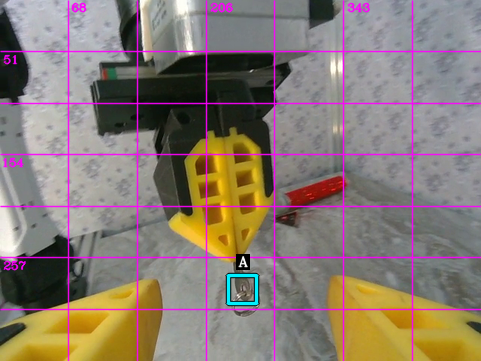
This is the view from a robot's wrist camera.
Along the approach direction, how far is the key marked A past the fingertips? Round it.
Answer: 4 centimeters forward.
